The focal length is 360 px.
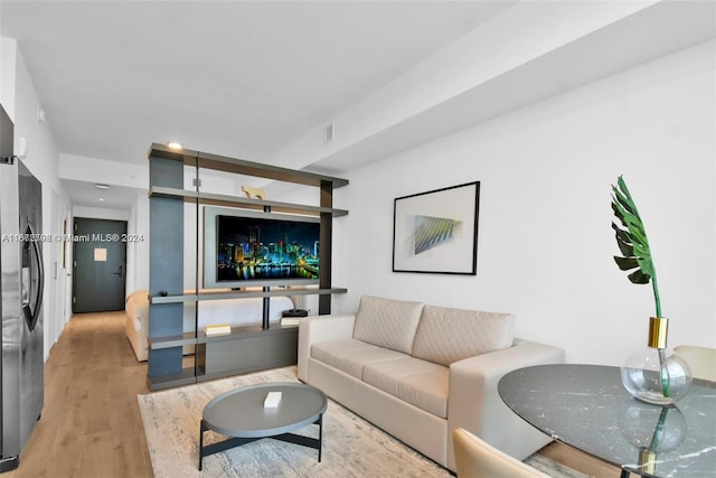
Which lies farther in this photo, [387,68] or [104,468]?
[387,68]

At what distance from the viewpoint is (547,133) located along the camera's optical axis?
2.53m

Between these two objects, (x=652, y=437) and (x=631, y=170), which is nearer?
(x=652, y=437)

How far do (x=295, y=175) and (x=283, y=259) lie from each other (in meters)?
0.96

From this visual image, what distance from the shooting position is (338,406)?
114 inches

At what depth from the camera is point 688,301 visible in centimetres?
190

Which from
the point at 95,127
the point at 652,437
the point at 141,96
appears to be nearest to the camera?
the point at 652,437

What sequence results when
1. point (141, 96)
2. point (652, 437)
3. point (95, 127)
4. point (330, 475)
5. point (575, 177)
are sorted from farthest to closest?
point (95, 127)
point (141, 96)
point (575, 177)
point (330, 475)
point (652, 437)

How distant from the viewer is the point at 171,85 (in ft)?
10.2

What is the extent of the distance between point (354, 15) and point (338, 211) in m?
2.40

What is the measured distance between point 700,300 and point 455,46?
2.05 m

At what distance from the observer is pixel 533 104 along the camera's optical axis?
2.61m

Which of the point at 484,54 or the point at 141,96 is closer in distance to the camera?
the point at 484,54

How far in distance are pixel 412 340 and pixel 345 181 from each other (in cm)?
220

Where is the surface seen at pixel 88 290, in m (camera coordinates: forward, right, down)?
(7.63, -5.67, 1.08)

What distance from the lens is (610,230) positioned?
223cm

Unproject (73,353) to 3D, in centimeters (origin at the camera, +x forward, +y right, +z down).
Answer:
(441, -347, 139)

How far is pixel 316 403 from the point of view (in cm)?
226

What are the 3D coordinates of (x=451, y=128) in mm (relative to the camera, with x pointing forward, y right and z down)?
(3055, 789, -935)

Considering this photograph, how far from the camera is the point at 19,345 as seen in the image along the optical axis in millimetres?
2082

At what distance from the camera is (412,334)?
3.04m

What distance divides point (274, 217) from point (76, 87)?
6.70 feet

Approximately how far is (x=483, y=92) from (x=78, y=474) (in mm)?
3315
